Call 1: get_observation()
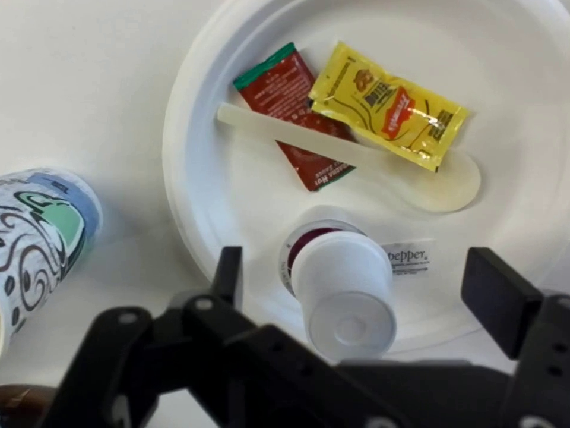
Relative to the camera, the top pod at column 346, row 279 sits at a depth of 17.5 cm.
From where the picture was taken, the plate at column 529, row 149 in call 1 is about 23.7 cm away.
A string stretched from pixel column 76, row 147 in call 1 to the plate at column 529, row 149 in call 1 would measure 25.4 cm.
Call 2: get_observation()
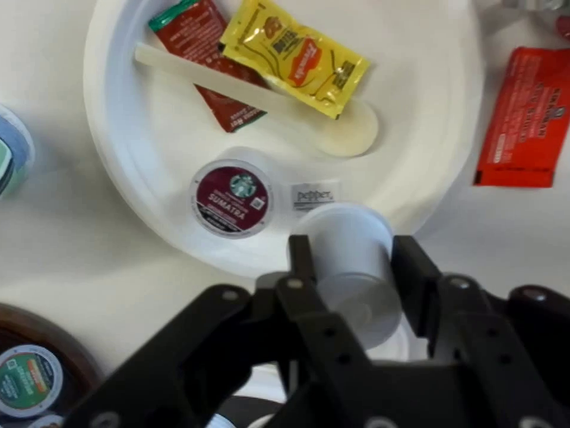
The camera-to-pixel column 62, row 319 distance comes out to 35.1 cm.
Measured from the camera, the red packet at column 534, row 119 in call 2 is 26.7 cm away.
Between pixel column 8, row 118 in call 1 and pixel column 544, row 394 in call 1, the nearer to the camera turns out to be pixel column 544, row 394 in call 1.
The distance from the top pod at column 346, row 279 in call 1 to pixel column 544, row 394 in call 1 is 10.0 cm.
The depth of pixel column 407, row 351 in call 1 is 29.1 cm.
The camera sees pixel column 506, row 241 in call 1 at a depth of 25.4 cm.
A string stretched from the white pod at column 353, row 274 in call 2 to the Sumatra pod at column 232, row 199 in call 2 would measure 11.3 cm.
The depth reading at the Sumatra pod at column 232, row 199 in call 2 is 24.5 cm.
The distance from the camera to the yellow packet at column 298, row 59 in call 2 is 24.3 cm.
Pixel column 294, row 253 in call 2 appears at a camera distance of 15.1 cm.
